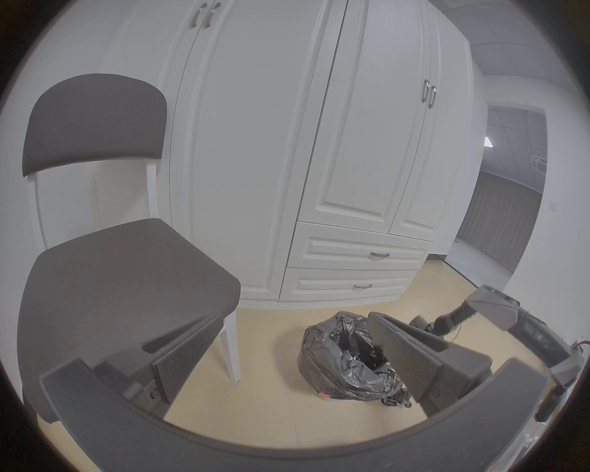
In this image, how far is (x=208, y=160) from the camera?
0.376 m

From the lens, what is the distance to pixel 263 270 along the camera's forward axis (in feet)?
1.879

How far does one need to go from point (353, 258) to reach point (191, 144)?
2.230ft

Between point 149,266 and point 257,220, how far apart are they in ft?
1.063

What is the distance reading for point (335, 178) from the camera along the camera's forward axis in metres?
0.469

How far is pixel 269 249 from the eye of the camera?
537 millimetres

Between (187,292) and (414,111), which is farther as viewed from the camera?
(414,111)

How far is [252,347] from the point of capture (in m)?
0.513

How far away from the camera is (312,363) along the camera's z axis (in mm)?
336

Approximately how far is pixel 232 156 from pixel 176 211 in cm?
24.1

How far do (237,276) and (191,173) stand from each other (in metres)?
0.382

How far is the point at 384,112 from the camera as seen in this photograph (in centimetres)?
38.9

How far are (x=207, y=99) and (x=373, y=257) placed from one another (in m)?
0.807

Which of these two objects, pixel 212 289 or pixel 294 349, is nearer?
pixel 212 289

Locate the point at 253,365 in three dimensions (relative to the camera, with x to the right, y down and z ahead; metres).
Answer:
(-0.142, 0.448, 0.448)

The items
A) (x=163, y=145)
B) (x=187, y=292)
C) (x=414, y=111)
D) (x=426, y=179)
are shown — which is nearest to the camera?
(x=187, y=292)

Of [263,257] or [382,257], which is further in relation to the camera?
[382,257]

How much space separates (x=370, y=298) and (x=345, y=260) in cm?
37.7

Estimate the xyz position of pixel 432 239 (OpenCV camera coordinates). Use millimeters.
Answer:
(751, 16, 699)

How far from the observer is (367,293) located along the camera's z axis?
2.520 feet

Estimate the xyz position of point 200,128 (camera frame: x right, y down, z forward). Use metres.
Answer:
(-0.248, -0.286, 0.332)

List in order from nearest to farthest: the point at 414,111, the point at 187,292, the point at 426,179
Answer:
the point at 187,292 → the point at 414,111 → the point at 426,179

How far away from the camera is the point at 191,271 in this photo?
0.221 meters
